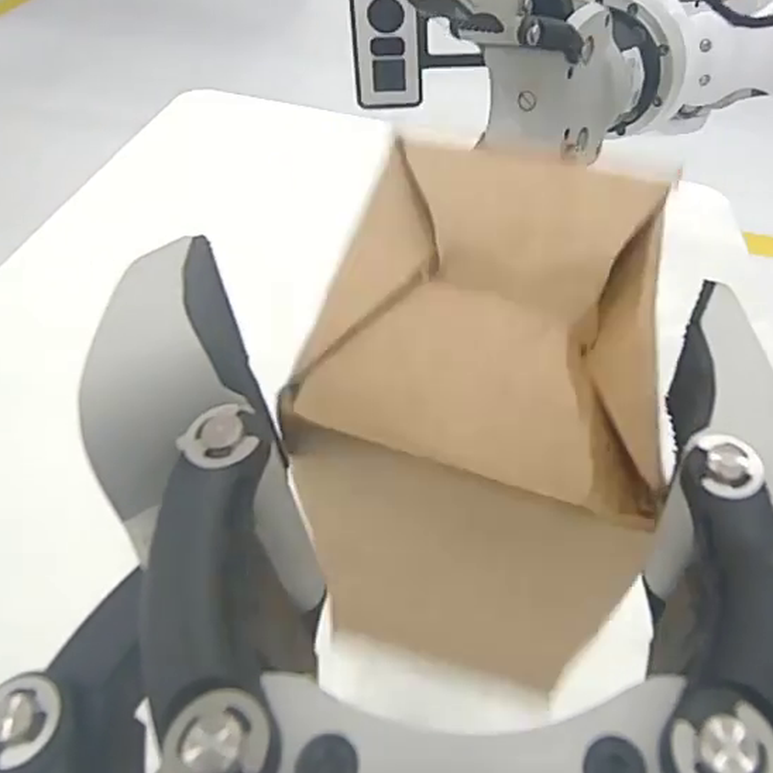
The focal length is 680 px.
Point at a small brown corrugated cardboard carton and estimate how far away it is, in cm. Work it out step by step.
Position in the image: (471, 392)
Edges: (304, 350), (661, 453)
Size in pixels = √((661 - 304)² + (453 - 350)²) = 372 px
Actual size ≈ 5.6 cm
Depth = focal length · actual size / size in pixels = 680 · 5.6 / 372 = 10.2 cm
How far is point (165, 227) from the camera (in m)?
0.537
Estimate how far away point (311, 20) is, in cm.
253.1
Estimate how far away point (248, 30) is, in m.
2.400
